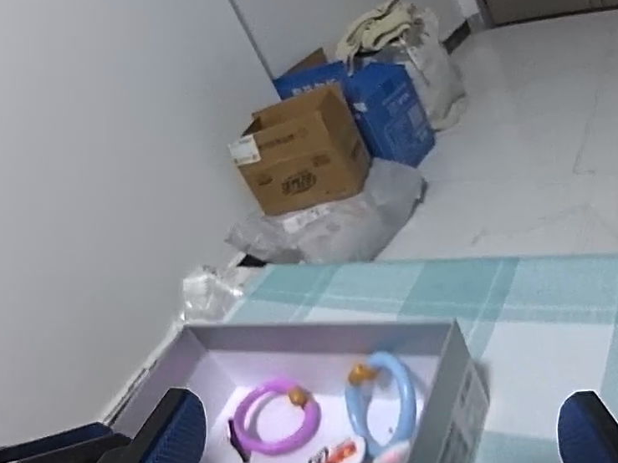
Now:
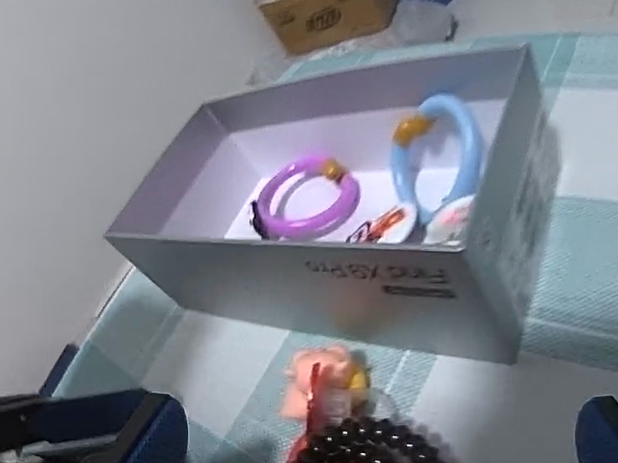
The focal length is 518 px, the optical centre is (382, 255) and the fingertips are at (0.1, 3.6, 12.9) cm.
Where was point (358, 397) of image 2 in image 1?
out of view
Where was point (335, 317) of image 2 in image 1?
out of view
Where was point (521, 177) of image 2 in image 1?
[444, 439]
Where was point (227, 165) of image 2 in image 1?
[207, 376]
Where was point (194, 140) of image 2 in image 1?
[178, 358]
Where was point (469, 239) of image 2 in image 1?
out of view
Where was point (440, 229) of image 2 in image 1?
out of view
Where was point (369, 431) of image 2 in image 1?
out of view
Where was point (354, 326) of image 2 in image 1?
out of view
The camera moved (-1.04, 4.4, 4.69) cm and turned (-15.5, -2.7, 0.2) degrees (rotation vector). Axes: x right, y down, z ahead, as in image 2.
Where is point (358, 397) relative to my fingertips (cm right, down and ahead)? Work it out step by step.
Same point in image 1: out of view, so can't triangulate
Depth by eye ~ 17.2 cm
Right of the camera = (x - centre x) * depth / focal length = (358 - 382) * 17.2 / 518 = -0.8 cm
Down from the camera = (y - centre y) * depth / focal length = (397 - 255) * 17.2 / 518 = 4.7 cm
From the fingertips = (right, down, depth) - fingertips = (-0.8, 4.7, 17.2) - (0.1, 3.6, 12.9) = (-0.9, 1.1, 4.3) cm
Between the fingers? no
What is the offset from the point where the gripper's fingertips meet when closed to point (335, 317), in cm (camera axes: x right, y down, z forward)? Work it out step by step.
Same point in image 1: out of view, so can't triangulate
Depth by eye ~ 18.8 cm
Right of the camera = (x - centre x) * depth / focal length = (335 - 382) * 18.8 / 518 = -1.7 cm
Down from the camera = (y - centre y) * depth / focal length = (317 - 255) * 18.8 / 518 = 2.3 cm
From the fingertips = (right, down, depth) - fingertips = (-1.7, 2.3, 18.8) - (0.1, 3.6, 12.9) = (-1.8, -1.3, 5.9) cm
Between the fingers? no
